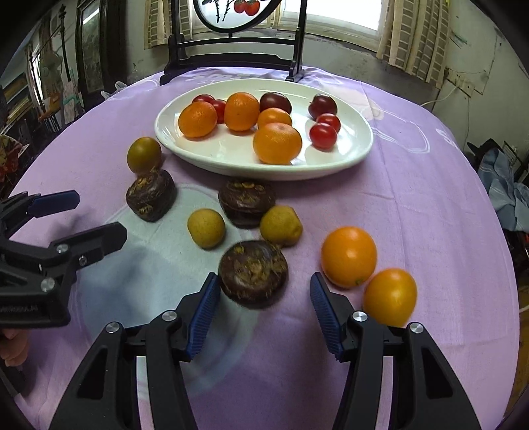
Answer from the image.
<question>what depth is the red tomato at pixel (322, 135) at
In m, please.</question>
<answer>Around 0.19 m.</answer>
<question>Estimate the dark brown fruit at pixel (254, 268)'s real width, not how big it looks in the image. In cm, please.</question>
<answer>Approximately 4 cm.</answer>
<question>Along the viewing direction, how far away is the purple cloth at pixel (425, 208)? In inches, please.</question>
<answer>That's 7 in.</answer>
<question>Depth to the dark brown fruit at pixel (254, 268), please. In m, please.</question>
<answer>The dark brown fruit at pixel (254, 268) sits about 0.11 m away.</answer>
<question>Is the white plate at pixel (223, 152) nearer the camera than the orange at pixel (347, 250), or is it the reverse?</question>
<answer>Looks like the orange.</answer>
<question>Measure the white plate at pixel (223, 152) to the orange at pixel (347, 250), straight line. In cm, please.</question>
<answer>I get 15 cm.</answer>
